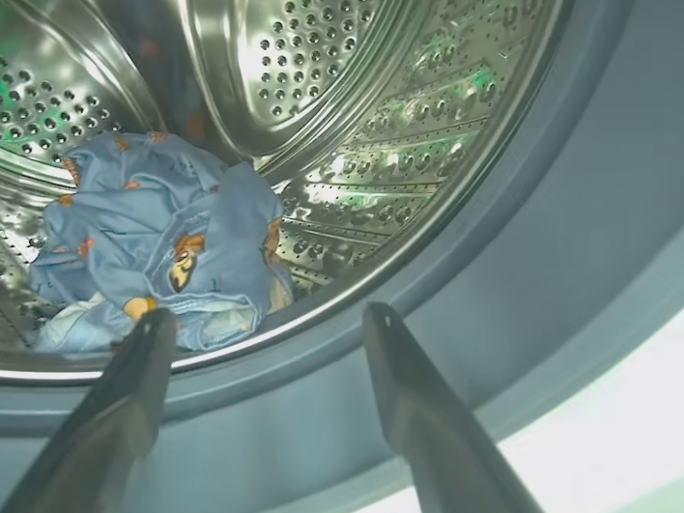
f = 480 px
how far is the surface at column 188, row 505 from the surface at column 206, row 403 in real life
Use m. Answer in JSON. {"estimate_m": 0.041}
dist the surface at column 262, row 145 to the surface at column 191, row 353 in m? Answer in JSON. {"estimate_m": 0.274}
For this image, determine the depth of the surface at column 17, row 386. Use m. Answer in JSON. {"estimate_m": 0.184}
I need the actual distance from the surface at column 17, row 386 to the surface at column 281, row 88, not the on-screen one. Use m. Answer in JSON. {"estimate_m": 0.319}
Is the distance from the camera to the surface at column 206, row 403 greater than the distance to the surface at column 188, row 505? Answer in JSON. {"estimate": true}
which is nearer, the surface at column 262, row 145 or the surface at column 191, row 353
Answer in JSON. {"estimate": "surface at column 191, row 353"}
